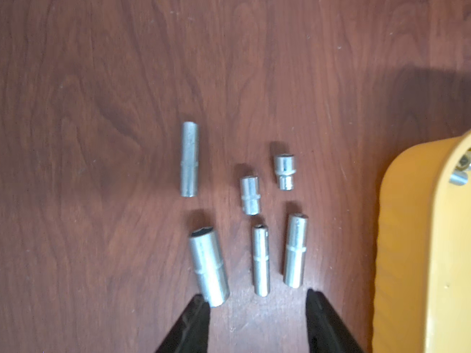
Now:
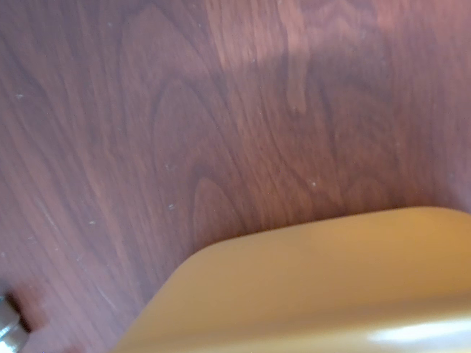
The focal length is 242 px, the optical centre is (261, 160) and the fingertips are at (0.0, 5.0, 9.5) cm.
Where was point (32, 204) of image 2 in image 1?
[322, 104]
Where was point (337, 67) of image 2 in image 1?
[470, 84]
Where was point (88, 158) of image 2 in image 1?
[360, 89]
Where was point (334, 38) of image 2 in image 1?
out of view
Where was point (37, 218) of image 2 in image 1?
[322, 112]
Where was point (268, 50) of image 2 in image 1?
[448, 69]
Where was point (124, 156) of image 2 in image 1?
[378, 93]
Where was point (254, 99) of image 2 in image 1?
[439, 87]
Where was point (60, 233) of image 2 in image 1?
[331, 124]
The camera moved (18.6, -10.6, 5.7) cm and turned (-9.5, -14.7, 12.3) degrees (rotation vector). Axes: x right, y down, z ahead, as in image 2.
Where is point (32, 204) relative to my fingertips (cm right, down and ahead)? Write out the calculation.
In image 1: (322, 104)
Lens distortion: small
Corrected for the turn = (322, 104) rotated by (9.5, 14.7, -12.3) degrees = (379, 30)
Parallax in x = 379 - 32 = 347 px
Pixels from centre = 379 - 261 = 118 px
Depth = (focal length · move right - pixels from centre · move ahead) / parallax = (242 · 18.6 - 118 · 5.7) / 347 = (4501.2 - 672.6) / 347 = 3828.6 / 347 = 11.0 cm
Right of the camera = (x - centre x) · depth / focal length = (32 - 261) · 11.0 / 242 = -10.4 cm
Down from the camera = (y - centre y) · depth / focal length = (204 - 160) · 11.0 / 242 = 2.0 cm
Offset = (right, down, depth) - fingertips = (-10.4, 2.0, 11.0) - (0.0, 5.0, 9.5) = (-10.4, -3.0, 1.5) cm
Between the fingers? no
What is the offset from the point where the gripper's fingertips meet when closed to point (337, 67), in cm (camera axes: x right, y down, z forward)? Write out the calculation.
In image 1: (470, 84)
Lens distortion: small
Corrected for the turn = (470, 84) rotated by (9.5, 14.7, -12.3) degrees = (609, -73)
Parallax in x = 609 - 337 = 272 px
Pixels from centre = 609 - 261 = 348 px
Depth = (focal length · move right - pixels from centre · move ahead) / parallax = (242 · 18.6 - 348 · 5.7) / 272 = (4501.2 - 1983.6) / 272 = 2517.6 / 272 = 9.3 cm
Right of the camera ≈ 2.9 cm
Down from the camera ≈ -3.4 cm
Offset = (right, down, depth) - fingertips = (2.9, -3.4, 9.3) - (0.0, 5.0, 9.5) = (2.9, -8.4, -0.2) cm
Between the fingers? no
